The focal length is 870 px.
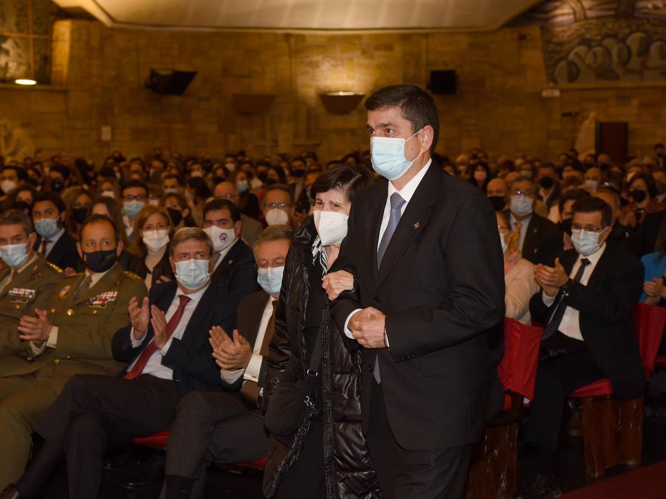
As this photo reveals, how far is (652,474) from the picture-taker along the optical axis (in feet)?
14.9

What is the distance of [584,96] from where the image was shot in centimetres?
2501

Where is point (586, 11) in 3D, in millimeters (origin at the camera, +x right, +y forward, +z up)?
(7106, 24632, 6694)

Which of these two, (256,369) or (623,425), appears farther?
(623,425)

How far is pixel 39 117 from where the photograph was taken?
2246 cm

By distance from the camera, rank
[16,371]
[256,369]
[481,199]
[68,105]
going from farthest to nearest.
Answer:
[68,105] → [16,371] → [256,369] → [481,199]

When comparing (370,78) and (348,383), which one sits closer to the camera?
(348,383)

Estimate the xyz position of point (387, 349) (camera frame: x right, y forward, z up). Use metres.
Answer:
(0.16, 2.59, -0.30)

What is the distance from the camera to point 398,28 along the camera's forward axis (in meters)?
25.7

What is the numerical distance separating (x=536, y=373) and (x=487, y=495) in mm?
726

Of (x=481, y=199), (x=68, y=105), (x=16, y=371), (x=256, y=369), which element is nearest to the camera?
(x=481, y=199)

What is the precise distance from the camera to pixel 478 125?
85.6 feet

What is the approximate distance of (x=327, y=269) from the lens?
3156 mm

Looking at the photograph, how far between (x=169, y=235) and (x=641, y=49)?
69.2ft

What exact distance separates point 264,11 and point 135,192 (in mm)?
17067

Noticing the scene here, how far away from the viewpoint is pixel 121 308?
195 inches

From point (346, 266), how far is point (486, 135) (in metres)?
24.0

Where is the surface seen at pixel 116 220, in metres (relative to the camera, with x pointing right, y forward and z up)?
(-1.69, 6.79, 0.23)

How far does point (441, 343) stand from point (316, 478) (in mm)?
955

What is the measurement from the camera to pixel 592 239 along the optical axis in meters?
5.14

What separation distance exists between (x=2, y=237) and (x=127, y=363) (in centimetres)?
133

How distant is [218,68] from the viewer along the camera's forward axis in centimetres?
2504

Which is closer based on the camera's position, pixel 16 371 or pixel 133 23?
pixel 16 371
